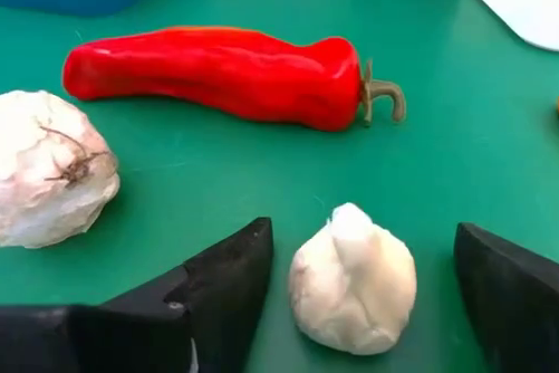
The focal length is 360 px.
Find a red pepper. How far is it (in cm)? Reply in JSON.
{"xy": [228, 74], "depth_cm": 13.2}
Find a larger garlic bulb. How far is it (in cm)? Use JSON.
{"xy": [32, 169], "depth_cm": 8.9}
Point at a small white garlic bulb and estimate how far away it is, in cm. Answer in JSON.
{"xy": [352, 280], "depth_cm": 7.8}
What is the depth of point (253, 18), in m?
0.218
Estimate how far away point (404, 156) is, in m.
0.140
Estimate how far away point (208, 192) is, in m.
0.123
